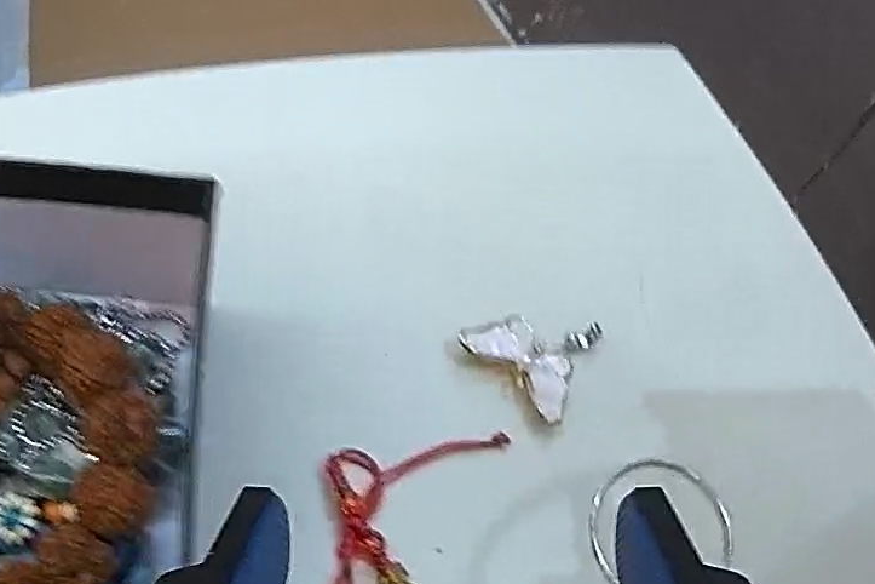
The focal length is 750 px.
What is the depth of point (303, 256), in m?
0.24
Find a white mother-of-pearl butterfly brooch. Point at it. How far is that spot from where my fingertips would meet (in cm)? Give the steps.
Where the fingertips would meet: at (446, 504), depth ≈ 13.1 cm
White mother-of-pearl butterfly brooch: at (505, 344), depth ≈ 23.9 cm
Forward = object depth − fingertip depth = 23.9 − 13.1 = 10.8 cm
Right of the fingertips ≈ 1.9 cm
Down from the fingertips ≈ -2.3 cm
Distance = √(forward² + right² + down²) = √(10.8² + 1.9² + (-2.3)²) = 11.2 cm
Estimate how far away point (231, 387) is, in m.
0.21
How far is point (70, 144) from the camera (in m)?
0.24
